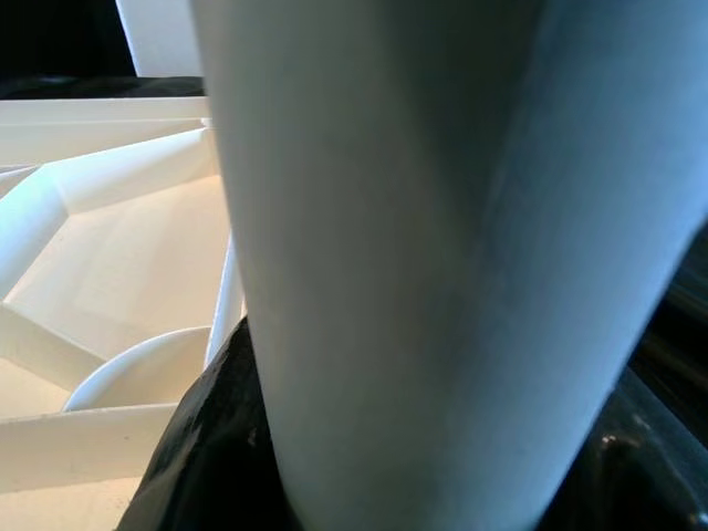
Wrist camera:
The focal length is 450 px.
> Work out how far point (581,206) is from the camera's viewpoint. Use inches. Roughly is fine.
2 inches
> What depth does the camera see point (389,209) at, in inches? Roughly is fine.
2 inches
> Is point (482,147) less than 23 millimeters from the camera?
no
